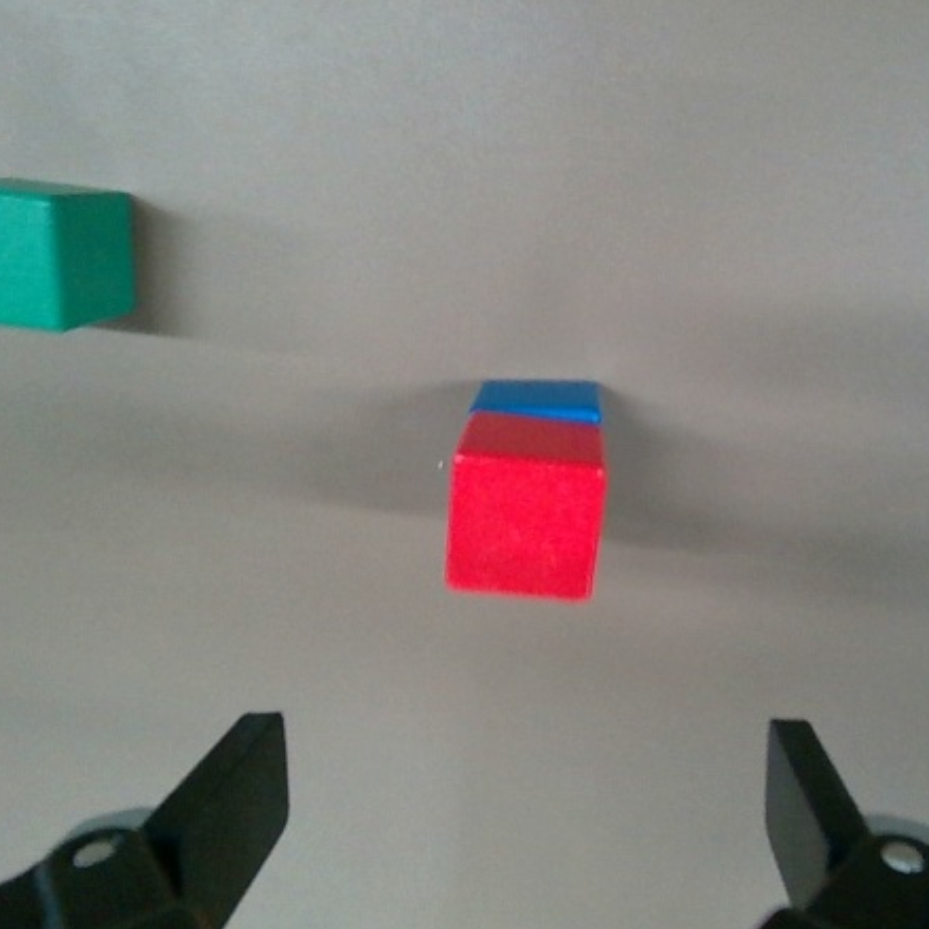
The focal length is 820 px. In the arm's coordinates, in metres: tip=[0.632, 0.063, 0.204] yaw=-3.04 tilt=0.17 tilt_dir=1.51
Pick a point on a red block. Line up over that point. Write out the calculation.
Red block: at (525, 508)
Going straight down, the gripper lands at: (562, 525)
Gap right in the picture ≈ -0.011 m
Gap up in the picture ≈ 0.006 m
Picture right, in the arm's axes = (cos(yaw), sin(yaw)) = (cos(-3.04), sin(-3.04)) = (-0.995, -0.101)
Picture up, in the arm's axes = (-sin(yaw), cos(yaw)) = (0.101, -0.995)
Move = gap right × picture right + gap up × picture up = -0.011 × (-0.995, -0.101) + 0.006 × (0.101, -0.995) = (0.012, -0.005) m
New position = tip + move = (0.632, 0.063) + (0.012, -0.005) = (0.644, 0.058) m
Distance to move = √(0.012² + (-0.005)²) = 0.013 m
Lined up already (within 0.02 m)? 0.013 < 0.02, so yes
